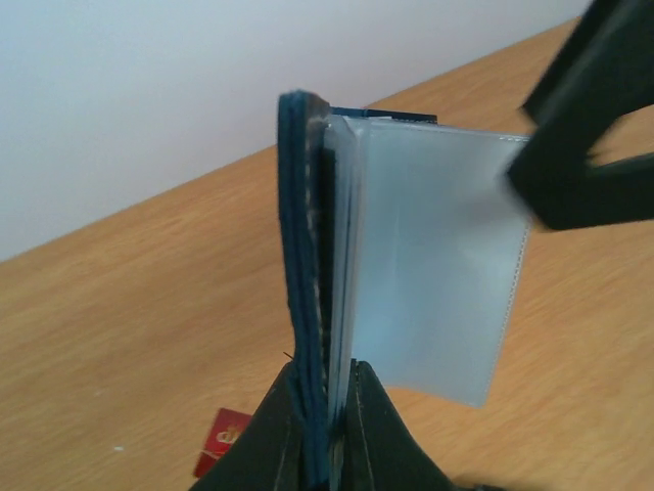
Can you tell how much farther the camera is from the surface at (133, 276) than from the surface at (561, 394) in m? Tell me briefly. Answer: Around 0.146 m deeper.
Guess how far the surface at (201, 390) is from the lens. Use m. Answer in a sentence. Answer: The surface at (201, 390) sits about 0.353 m away.
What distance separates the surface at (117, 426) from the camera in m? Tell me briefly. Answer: 0.343 m, roughly.
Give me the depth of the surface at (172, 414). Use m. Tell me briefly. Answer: 0.342 m from the camera.
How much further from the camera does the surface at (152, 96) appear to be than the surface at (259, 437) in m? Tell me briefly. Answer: Looks like 0.405 m.
